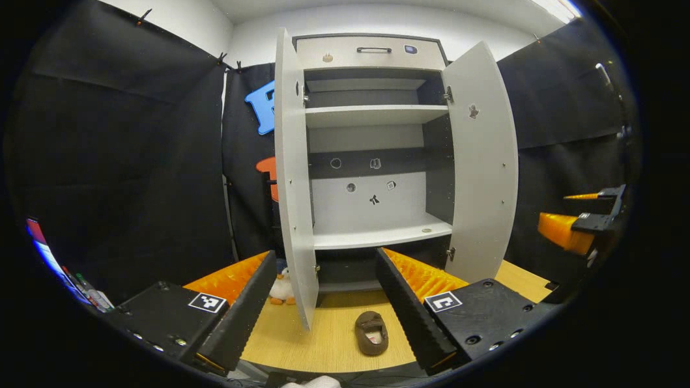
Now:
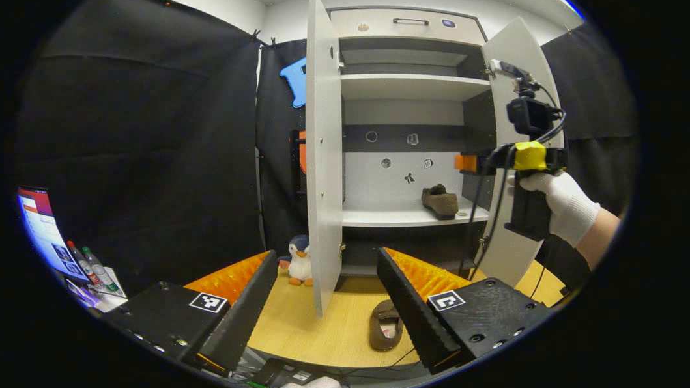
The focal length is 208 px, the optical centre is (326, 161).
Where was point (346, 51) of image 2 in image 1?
[311, 81]
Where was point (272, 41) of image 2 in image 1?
[238, 65]
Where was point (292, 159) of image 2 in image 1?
[261, 185]
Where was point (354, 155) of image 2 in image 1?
[320, 182]
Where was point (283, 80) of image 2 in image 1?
[248, 106]
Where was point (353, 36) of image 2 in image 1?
[317, 67]
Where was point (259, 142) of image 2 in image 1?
[226, 170]
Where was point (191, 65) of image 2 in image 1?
[160, 91]
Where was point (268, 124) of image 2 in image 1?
[234, 150]
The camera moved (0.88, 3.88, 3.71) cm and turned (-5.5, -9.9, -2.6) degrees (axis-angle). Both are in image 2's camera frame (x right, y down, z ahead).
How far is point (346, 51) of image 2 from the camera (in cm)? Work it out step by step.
In image 1: (311, 81)
Lens distortion: too large to triangulate
Depth: about 63.7 cm
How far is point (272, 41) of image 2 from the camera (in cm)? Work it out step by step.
In image 1: (238, 65)
Lens distortion: too large to triangulate
Depth: about 114.7 cm
